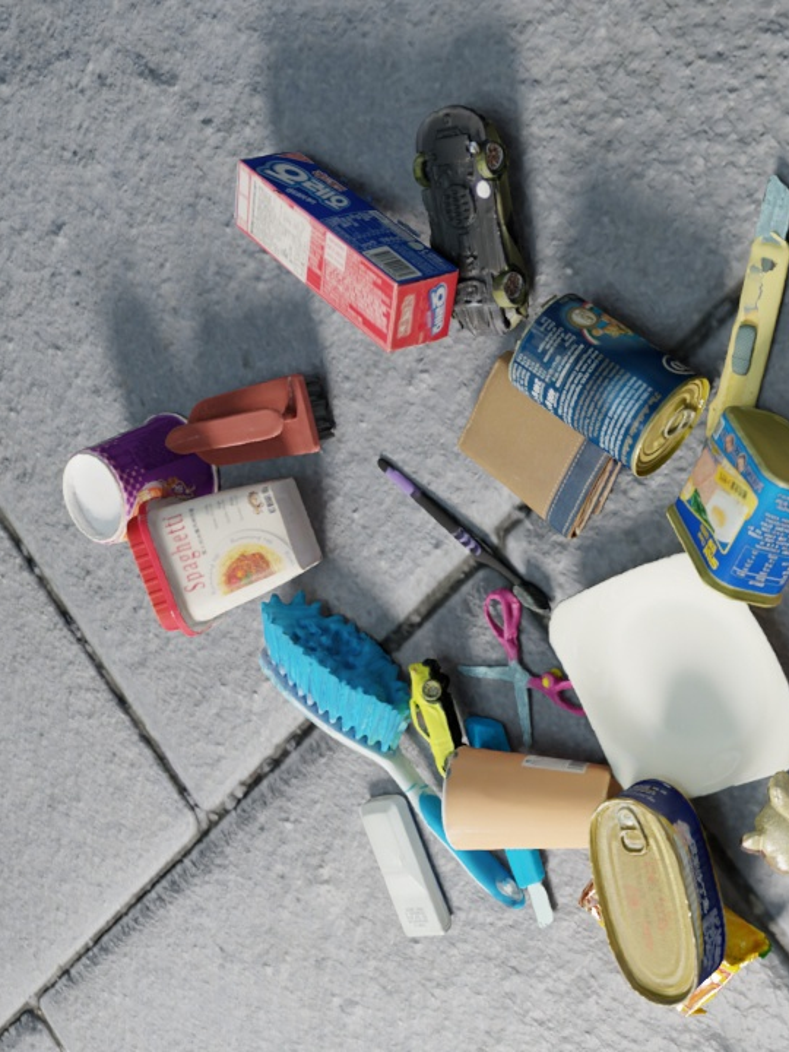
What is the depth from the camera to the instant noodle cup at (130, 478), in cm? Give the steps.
Edges: (78, 530), (208, 462)
Real span parallel to the image plane ≈ 12.8 cm
Span in the image = √((208 - 78)² + (530 - 462)²) = 147 px
Focal length ≈ 1340 px
Distance from the camera = focal length × real span / span in the image = 1340 × 12.8 / 147 = 116.7 cm
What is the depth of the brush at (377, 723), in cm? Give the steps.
Edges: (264, 646), (525, 900)
Real span parallel to the image plane ≈ 30.0 cm
Span in the image = √((525 - 264)² + (900 - 646)²) = 364 px
Distance from the camera = focal length × real span / span in the image = 1340 × 30.0 / 364 = 110.4 cm
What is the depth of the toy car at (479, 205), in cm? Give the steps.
Edges: (451, 104), (492, 334)
Real span parallel to the image plane ≈ 16.0 cm
Span in the image = √((492 - 451)² + (334 - 104)²) = 234 px
Distance from the camera = focal length × real span / span in the image = 1340 × 16.0 / 234 = 91.6 cm
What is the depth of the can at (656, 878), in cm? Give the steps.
Edges: (627, 787), (684, 1000)
Real span parallel to the image plane ≈ 15.2 cm
Span in the image = √((684 - 627)² + (1000 - 787)²) = 220 px
Distance from the camera = focal length × real span / span in the image = 1340 × 15.2 / 220 = 92.6 cm
